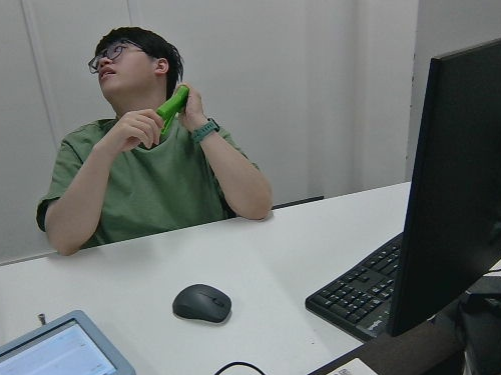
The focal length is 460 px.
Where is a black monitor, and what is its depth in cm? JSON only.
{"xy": [487, 177], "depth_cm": 52.5}
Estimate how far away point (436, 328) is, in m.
0.635
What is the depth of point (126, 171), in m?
1.129
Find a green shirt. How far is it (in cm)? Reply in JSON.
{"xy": [162, 189], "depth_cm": 113.4}
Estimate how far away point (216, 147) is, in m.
1.063
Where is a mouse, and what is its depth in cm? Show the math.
Position in the image: (199, 302)
Edges: (175, 298), (231, 306)
Size in pixels = sqrt((231 - 175)^2 + (306 - 298)^2) = 57 px
True size ≈ 9.9 cm
Depth = focal length * true size / size in pixels = 460 * 9.9 / 57 = 79.9 cm
